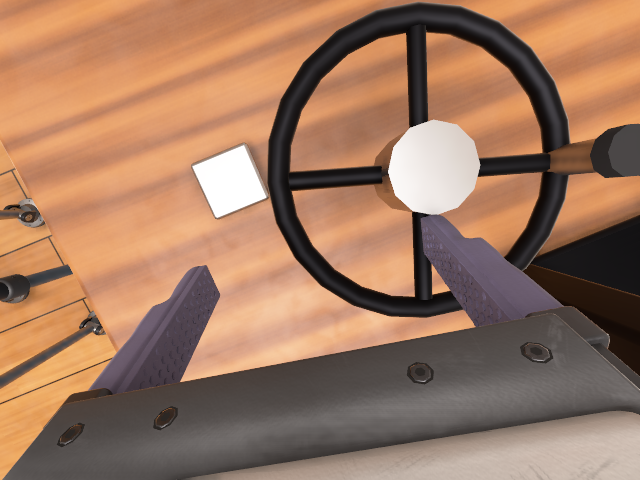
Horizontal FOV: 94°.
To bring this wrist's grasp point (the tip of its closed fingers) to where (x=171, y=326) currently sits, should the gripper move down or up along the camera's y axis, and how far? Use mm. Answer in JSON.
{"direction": "down", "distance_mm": 24}

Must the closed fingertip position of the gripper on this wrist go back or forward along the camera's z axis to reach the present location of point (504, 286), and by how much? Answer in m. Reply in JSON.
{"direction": "back", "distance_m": 0.065}

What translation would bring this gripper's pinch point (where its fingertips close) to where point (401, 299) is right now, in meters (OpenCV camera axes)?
(0.047, 0.023, 0.012)

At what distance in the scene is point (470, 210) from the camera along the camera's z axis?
0.295 meters

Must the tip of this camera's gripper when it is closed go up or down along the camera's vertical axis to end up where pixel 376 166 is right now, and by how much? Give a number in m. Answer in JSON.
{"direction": "up", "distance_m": 0.047}

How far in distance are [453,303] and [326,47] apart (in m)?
0.146

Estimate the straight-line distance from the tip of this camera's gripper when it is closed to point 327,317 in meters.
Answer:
0.167

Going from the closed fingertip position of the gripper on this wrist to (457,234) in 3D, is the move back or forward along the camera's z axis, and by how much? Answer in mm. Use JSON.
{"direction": "back", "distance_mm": 31}

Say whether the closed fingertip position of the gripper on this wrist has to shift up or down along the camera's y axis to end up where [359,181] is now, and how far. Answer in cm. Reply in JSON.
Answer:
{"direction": "up", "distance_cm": 3.9}

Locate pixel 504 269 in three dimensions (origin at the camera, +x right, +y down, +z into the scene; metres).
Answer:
(0.058, 0.009, 0.095)

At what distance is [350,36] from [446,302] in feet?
0.471

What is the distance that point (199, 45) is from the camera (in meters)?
0.264

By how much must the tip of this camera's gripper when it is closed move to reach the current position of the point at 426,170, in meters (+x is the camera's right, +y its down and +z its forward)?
(0.053, -0.042, -0.012)

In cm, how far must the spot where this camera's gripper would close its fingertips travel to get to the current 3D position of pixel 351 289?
2.7

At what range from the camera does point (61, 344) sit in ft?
2.875

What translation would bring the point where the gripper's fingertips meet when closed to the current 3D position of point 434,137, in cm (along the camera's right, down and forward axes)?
(5.6, -5.7, -1.4)

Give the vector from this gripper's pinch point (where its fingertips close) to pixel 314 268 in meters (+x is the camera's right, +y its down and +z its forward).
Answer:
(0.000, 0.006, 0.005)

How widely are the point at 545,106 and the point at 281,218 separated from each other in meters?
0.146

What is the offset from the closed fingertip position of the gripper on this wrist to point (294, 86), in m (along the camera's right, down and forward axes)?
(-0.010, -0.084, -0.008)

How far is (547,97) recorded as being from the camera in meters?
0.151
